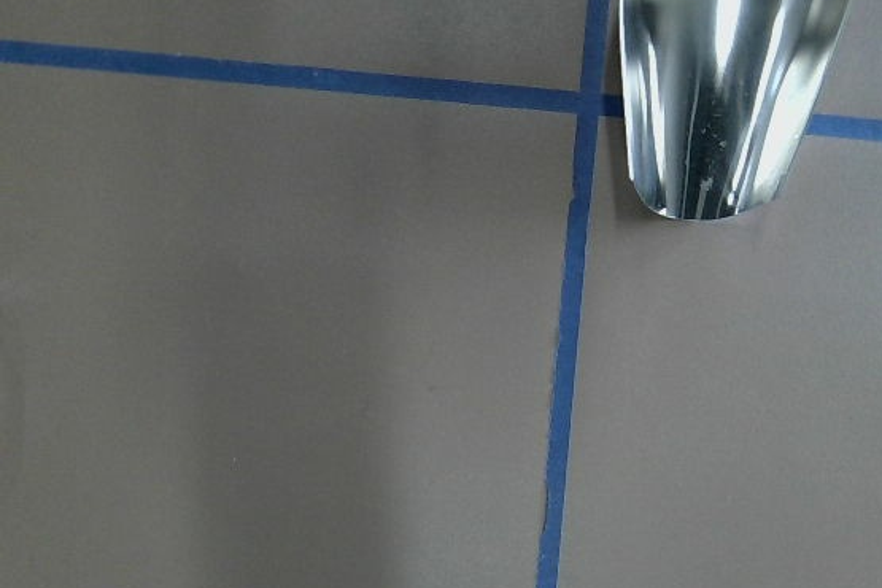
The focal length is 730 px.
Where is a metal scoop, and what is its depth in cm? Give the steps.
Position in the image: (728, 29)
Edge pixels: (623, 84), (820, 84)
Size in the image = 820 - 623 = 197 px
Actual size ~ 8.5 cm
Depth = focal length * actual size / size in the image = 730 * 8.5 / 197 = 31.5 cm
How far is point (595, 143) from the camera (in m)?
0.34
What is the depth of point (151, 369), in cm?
34.1
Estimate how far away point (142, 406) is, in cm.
34.2
